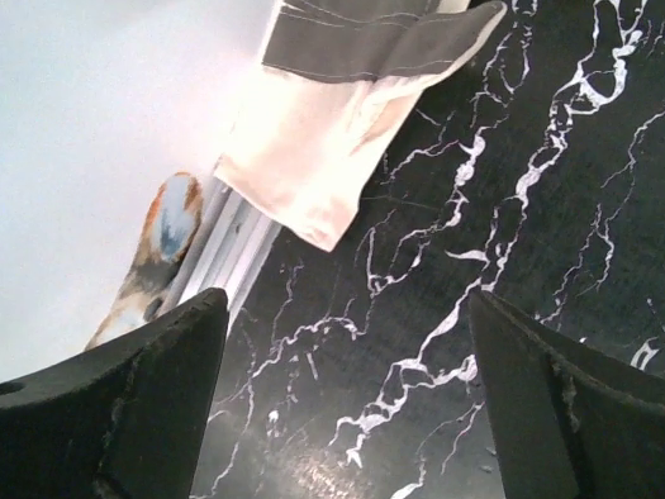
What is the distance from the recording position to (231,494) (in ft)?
1.124

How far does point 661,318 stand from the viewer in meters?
0.254

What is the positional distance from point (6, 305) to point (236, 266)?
129 mm

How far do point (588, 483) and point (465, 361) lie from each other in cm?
21.7

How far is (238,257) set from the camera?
32.8 cm

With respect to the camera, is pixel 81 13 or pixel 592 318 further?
pixel 592 318

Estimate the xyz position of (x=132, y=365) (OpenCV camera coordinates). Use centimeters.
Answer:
(-3.6, 2.1, 9.0)

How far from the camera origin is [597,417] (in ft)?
0.234

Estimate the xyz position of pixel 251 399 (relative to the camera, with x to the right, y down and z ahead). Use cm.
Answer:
(-5.3, 9.8, 33.0)

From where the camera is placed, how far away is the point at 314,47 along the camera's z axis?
299 mm

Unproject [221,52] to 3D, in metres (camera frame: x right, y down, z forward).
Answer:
(-0.062, -0.110, 0.277)

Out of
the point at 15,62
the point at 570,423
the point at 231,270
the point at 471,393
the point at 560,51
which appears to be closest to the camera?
the point at 570,423

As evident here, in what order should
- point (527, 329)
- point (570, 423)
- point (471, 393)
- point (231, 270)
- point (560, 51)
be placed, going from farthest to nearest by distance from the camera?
point (231, 270) > point (471, 393) > point (560, 51) > point (527, 329) > point (570, 423)

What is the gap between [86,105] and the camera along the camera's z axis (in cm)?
21.4

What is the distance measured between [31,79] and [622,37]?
0.891ft

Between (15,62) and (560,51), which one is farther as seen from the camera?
(560,51)

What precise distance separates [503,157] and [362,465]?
20.5 cm

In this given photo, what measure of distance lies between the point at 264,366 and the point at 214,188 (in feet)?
0.412

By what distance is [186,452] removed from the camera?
0.382 ft

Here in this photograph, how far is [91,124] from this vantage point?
8.77 inches

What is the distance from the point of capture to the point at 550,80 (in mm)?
257

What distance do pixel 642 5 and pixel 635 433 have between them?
0.856 feet

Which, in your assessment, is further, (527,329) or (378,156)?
(378,156)
